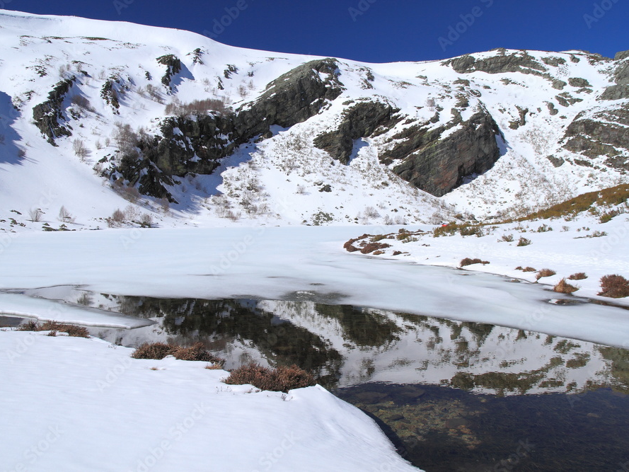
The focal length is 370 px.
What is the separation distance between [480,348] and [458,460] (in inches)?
140

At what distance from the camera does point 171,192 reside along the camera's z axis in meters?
52.1

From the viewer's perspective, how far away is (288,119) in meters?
72.5

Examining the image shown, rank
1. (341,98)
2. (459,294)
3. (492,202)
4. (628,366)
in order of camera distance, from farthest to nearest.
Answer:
1. (341,98)
2. (492,202)
3. (459,294)
4. (628,366)

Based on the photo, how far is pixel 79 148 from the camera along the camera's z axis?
158ft

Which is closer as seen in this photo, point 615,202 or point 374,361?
point 374,361

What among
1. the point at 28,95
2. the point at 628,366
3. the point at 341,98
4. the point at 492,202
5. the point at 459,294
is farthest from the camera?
the point at 341,98

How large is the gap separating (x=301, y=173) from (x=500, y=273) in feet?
163

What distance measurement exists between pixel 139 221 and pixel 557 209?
39253mm

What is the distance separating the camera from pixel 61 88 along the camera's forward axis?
53333mm

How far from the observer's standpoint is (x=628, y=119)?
65.8m

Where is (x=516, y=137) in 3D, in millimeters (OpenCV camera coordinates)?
(41958, -20471, 75858)

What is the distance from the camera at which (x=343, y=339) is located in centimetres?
750

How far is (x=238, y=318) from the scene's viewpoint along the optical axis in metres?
8.97

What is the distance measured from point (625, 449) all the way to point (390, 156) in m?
67.9

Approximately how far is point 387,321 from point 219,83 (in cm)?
7908

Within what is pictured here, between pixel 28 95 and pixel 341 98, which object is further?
pixel 341 98

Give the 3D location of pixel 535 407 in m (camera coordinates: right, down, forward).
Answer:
(2.90, 2.24, 4.78)

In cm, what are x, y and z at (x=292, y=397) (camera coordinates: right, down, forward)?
(-28, 208, 472)

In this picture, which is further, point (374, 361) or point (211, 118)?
point (211, 118)

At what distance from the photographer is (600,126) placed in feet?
221

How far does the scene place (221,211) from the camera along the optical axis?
5159 centimetres

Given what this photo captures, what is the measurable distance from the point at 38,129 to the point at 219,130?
2590cm
